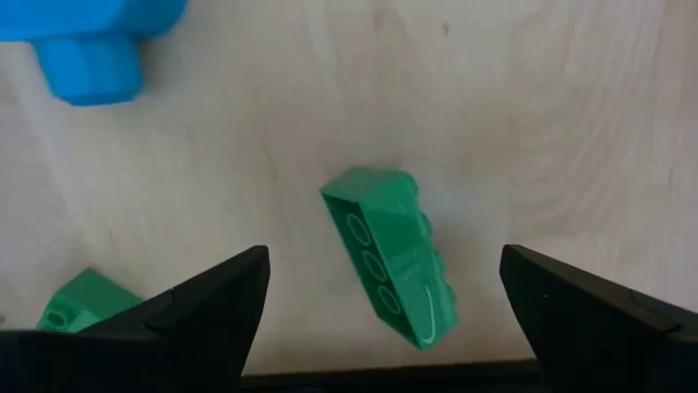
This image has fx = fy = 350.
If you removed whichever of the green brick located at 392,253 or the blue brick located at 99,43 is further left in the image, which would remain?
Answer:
the green brick
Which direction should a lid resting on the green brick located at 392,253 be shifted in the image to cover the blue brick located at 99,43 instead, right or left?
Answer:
left
